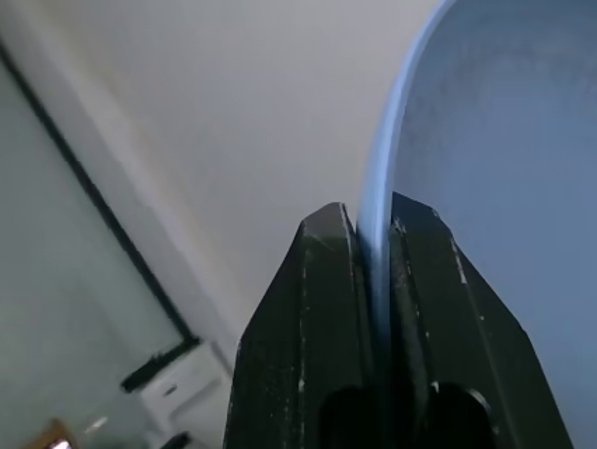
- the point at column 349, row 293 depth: 2.7 in
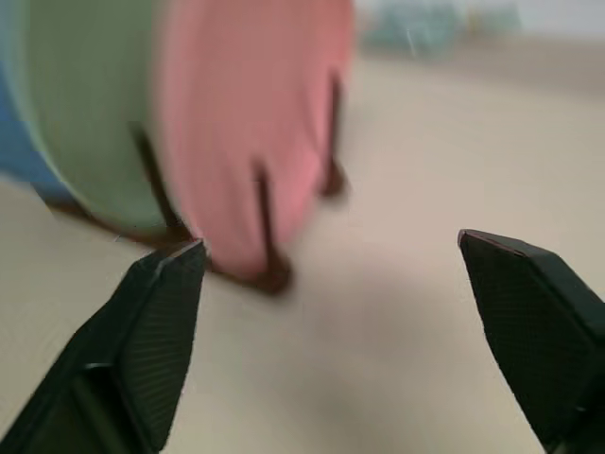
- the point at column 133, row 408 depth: 2.4 in
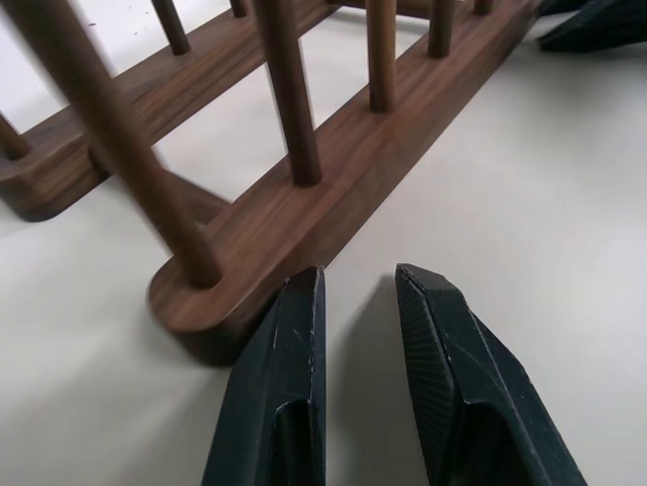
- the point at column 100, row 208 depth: 5.9 in
